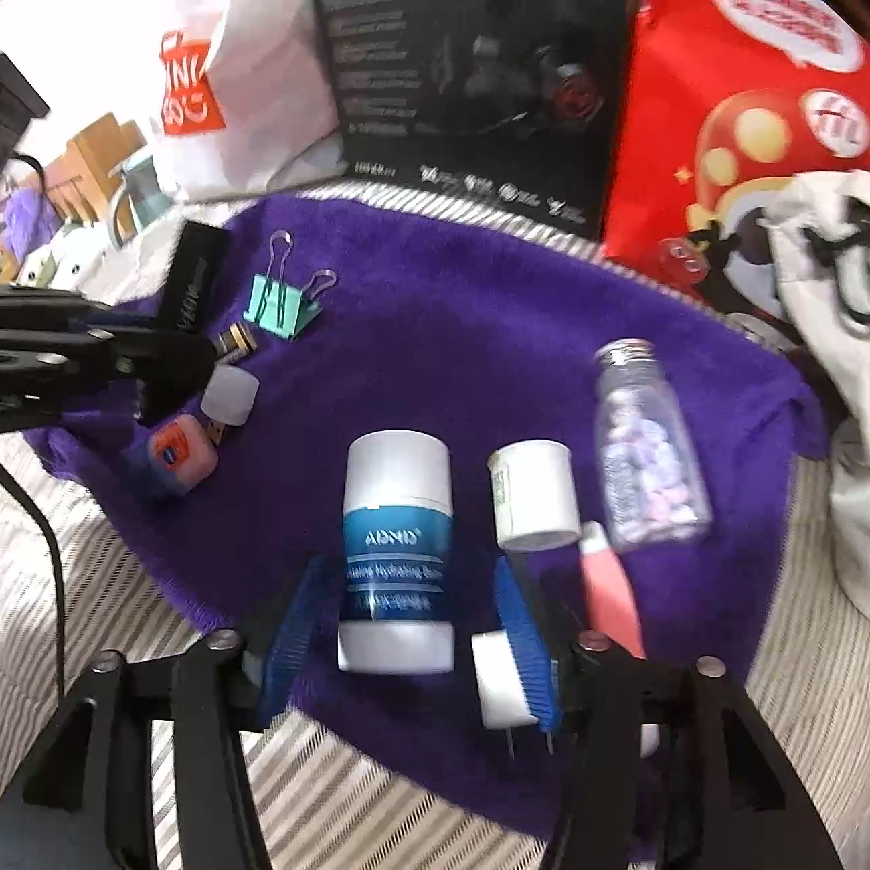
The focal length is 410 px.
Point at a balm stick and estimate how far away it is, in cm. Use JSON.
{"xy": [397, 549], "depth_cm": 11.6}
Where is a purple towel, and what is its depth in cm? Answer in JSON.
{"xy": [468, 322], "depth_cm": 19.6}
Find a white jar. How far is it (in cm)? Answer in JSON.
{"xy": [535, 496], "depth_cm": 12.6}
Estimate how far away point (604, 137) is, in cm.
16.1
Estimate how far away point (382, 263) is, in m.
0.21
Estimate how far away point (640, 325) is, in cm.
16.2
